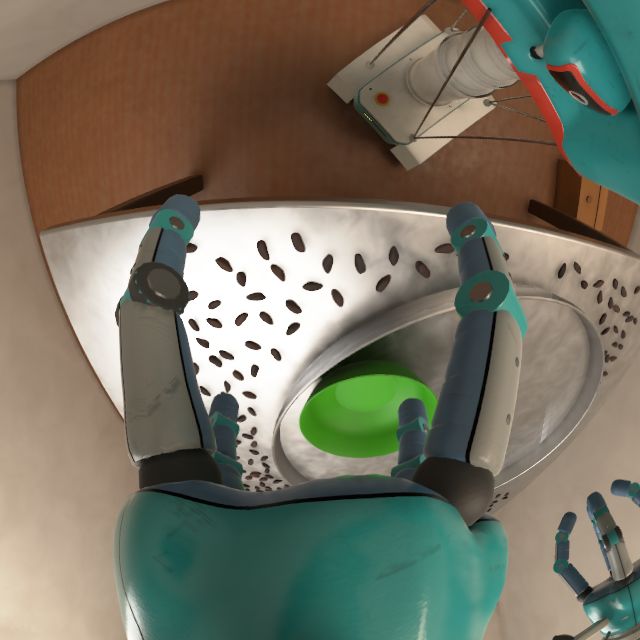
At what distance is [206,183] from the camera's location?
1087 millimetres

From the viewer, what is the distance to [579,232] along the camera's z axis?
774mm

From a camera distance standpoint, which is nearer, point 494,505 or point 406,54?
point 406,54

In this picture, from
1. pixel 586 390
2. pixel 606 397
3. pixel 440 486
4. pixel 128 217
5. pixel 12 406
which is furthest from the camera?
pixel 12 406

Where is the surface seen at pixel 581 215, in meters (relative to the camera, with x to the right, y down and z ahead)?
(1.174, -0.469, 0.898)

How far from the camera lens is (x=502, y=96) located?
816mm

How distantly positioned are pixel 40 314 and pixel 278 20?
200.2 centimetres

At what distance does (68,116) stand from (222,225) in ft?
4.711

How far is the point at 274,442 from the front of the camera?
0.611 meters

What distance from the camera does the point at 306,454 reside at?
736 mm

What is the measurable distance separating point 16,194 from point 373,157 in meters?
1.934

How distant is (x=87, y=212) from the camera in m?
1.115

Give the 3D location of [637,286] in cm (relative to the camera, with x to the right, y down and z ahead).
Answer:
(79.2, -8.4, 42.5)

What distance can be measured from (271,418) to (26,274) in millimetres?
1751

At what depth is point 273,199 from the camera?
401mm

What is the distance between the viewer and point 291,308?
47.4 cm

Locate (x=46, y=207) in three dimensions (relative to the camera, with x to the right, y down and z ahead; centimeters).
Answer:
(-153.7, -63.2, 106.5)

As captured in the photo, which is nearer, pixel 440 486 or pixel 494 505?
pixel 440 486

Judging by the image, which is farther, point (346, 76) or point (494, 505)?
point (494, 505)

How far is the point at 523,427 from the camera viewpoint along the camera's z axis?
0.697m

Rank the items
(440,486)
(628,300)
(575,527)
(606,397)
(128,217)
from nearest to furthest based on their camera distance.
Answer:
(440,486) < (128,217) < (628,300) < (606,397) < (575,527)

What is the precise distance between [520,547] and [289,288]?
321.0 centimetres

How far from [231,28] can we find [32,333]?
1907 mm
